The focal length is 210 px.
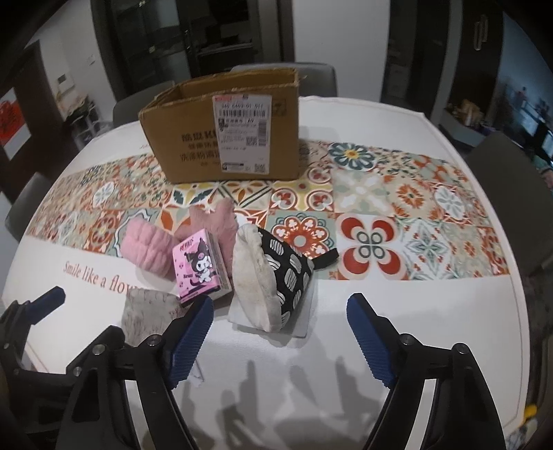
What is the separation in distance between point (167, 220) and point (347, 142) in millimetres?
362

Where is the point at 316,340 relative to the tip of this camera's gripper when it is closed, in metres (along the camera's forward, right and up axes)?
(0.065, 0.035, -0.065)

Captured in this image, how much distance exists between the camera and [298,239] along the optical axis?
0.262m

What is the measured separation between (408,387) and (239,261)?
0.181 metres

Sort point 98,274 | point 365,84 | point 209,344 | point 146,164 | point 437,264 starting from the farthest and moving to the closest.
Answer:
point 365,84
point 146,164
point 98,274
point 437,264
point 209,344

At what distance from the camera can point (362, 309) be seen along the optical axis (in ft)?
0.316

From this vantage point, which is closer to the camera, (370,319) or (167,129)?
(370,319)

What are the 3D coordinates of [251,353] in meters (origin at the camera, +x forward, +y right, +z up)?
(0.190, -0.028, -0.115)

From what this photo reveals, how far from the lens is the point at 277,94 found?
0.205m

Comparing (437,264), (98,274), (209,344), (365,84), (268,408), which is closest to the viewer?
(268,408)

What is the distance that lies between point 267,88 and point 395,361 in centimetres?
26.3

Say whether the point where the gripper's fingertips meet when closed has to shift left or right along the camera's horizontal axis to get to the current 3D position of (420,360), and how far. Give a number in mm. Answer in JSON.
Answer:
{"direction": "right", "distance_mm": 53}

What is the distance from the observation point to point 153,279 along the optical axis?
242mm

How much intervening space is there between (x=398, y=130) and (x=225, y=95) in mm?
432

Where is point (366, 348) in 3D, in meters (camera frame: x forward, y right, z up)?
(0.086, 0.041, -0.052)

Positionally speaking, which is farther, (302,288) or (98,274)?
(98,274)

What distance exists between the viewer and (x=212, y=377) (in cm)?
17.6

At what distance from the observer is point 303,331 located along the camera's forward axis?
198mm

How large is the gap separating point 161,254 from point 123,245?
56 millimetres

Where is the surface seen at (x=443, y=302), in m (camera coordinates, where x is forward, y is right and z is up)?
(0.198, 0.203, -0.079)

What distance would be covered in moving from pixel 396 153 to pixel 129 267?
0.518m

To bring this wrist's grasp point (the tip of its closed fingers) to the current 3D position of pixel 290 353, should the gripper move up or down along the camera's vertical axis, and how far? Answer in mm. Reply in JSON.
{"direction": "down", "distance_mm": 77}

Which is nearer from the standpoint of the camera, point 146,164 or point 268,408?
point 268,408

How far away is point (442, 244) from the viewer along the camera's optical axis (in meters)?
0.242

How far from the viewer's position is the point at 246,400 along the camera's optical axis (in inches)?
6.40

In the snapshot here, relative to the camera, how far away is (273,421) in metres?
0.149

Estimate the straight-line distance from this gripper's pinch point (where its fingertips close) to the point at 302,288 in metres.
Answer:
0.071
